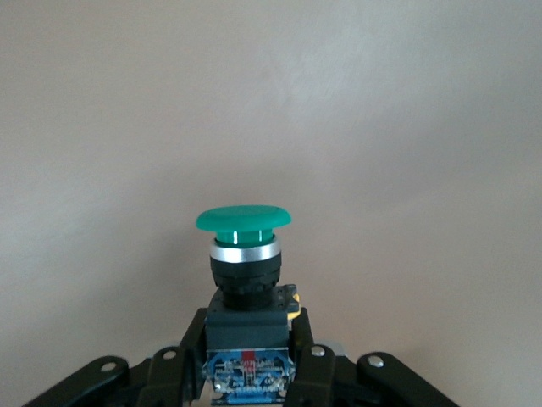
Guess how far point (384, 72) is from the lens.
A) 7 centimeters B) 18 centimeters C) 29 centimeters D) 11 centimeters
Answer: C)
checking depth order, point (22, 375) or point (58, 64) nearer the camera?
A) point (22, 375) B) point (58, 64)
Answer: B)
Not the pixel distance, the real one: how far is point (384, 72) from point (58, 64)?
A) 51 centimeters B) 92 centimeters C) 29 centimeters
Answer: C)
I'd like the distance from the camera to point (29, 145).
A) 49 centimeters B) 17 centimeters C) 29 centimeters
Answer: C)
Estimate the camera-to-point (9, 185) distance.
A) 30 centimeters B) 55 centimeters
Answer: A)
